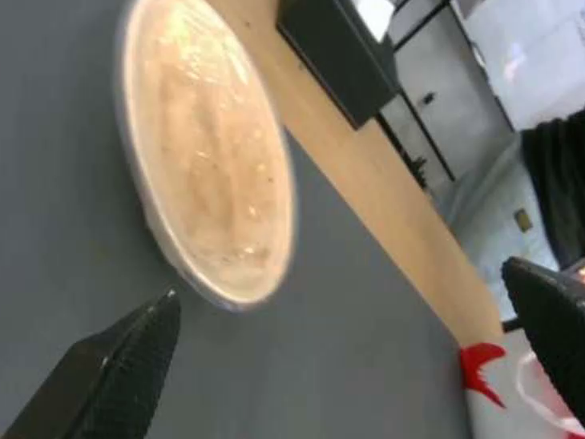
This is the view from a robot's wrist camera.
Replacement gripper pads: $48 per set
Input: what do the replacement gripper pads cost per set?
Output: $48 per set
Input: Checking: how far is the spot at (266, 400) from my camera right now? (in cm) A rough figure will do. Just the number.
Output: 32
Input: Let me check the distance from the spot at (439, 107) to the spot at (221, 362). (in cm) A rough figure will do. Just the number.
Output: 286
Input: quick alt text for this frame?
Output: Wrist view of a round tan item on a dark surface
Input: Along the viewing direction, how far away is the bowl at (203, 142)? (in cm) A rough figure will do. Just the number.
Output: 33
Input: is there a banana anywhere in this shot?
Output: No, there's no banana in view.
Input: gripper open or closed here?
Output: It's open, with the two dark fingers well apart.
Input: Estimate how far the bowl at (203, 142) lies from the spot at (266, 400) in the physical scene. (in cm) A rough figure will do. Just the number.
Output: 17
